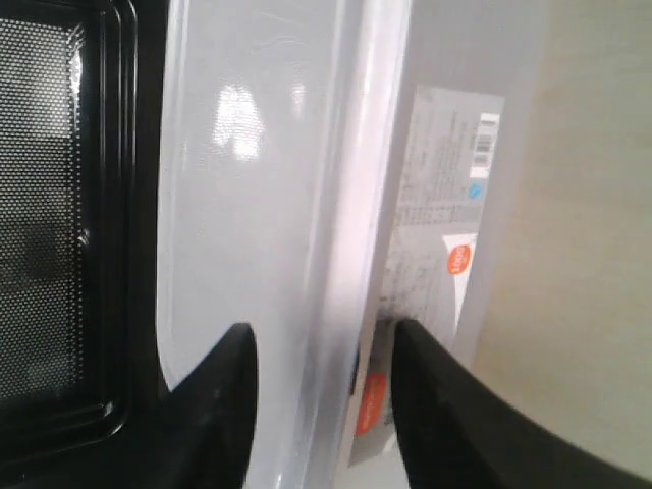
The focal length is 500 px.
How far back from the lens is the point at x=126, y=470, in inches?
approx. 2.5 inches
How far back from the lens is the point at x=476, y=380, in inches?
approx. 3.5 inches
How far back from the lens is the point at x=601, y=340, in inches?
approx. 4.9 inches
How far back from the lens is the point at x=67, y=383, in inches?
approx. 11.8 inches
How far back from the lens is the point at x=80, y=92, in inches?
approx. 10.8 inches
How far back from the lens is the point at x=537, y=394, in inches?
approx. 5.6 inches
